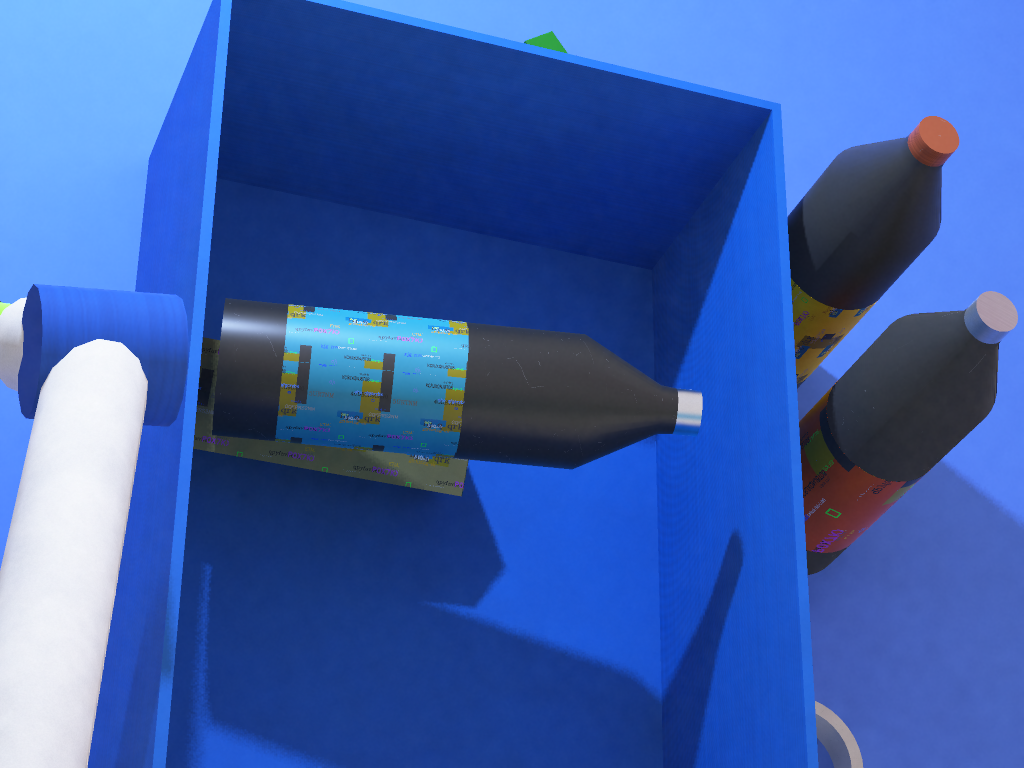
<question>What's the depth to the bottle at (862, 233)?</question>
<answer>About 1.68 m.</answer>
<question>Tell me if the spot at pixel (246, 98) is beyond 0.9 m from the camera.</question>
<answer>Yes.</answer>
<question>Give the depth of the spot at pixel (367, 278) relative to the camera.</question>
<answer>It's 1.80 m away.</answer>
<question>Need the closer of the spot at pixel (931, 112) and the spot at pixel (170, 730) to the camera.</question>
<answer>Should be the spot at pixel (170, 730).</answer>
